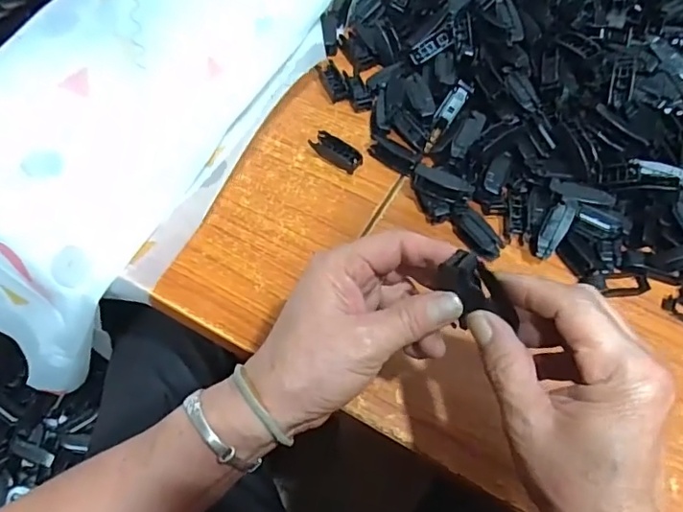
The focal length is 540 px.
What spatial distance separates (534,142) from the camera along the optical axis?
44.0cm

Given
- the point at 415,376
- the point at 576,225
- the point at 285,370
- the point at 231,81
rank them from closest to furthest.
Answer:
the point at 285,370 < the point at 415,376 < the point at 576,225 < the point at 231,81

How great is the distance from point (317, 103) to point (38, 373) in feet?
1.171

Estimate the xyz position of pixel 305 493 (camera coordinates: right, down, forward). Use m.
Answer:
(-0.062, 0.409, 0.925)

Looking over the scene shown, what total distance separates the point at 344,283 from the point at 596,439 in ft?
0.446

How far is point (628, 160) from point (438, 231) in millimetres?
158

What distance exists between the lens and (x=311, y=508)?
2.995 ft

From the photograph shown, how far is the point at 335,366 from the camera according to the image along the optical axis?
0.269m

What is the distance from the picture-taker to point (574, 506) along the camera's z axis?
0.228m

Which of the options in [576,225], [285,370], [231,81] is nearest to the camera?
[285,370]

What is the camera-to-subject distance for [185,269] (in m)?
0.410

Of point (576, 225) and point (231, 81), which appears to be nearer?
point (576, 225)

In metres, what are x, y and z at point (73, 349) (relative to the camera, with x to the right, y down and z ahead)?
(-0.222, 0.077, 0.445)

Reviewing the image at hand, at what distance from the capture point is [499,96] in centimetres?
45.4

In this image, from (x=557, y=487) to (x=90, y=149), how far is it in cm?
41.9

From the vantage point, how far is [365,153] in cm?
47.3

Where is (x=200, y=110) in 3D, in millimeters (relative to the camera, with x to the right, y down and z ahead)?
(-131, -135, 499)

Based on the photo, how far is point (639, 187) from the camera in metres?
0.419

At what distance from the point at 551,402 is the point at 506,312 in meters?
0.061

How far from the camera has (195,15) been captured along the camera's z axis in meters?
0.483

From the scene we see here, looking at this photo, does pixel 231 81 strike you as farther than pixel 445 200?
Yes

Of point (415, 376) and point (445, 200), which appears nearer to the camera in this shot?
point (415, 376)

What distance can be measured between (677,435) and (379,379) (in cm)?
20.3
